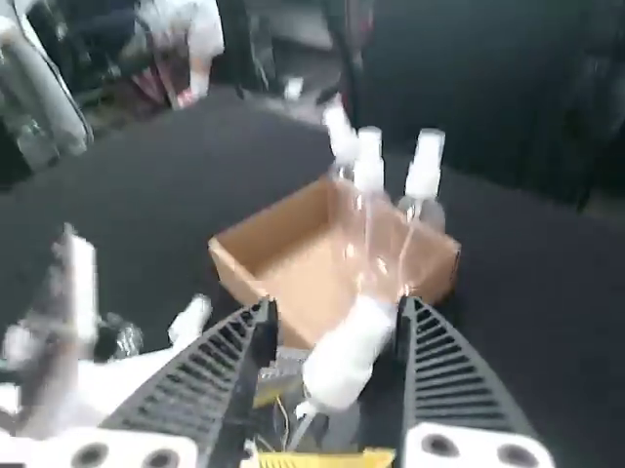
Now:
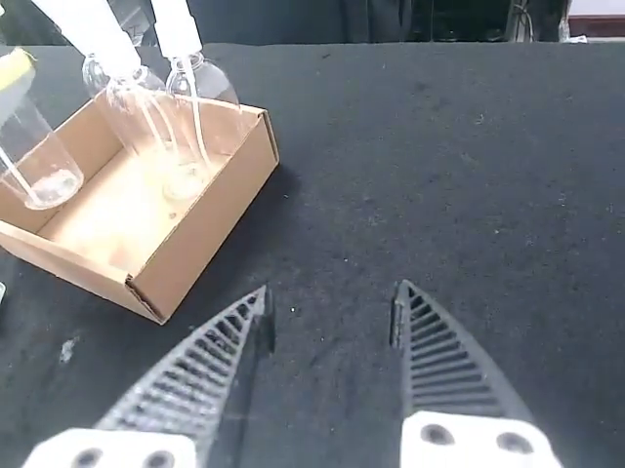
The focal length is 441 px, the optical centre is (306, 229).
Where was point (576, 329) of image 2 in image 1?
out of view
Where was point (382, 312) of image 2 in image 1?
hidden
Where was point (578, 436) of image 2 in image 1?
out of view
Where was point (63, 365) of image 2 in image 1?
hidden
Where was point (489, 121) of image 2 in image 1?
out of view
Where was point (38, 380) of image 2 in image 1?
hidden
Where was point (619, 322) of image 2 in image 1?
out of view
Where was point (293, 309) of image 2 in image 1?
hidden
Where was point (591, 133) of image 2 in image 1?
out of view
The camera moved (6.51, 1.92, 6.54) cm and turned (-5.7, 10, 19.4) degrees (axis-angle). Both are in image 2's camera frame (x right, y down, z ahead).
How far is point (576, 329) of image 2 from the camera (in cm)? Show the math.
In image 1: out of view, so can't triangulate
Depth by eye ≈ 22.2 cm
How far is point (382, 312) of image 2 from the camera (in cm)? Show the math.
In image 1: hidden, so can't triangulate
Depth by eye ≈ 24.2 cm
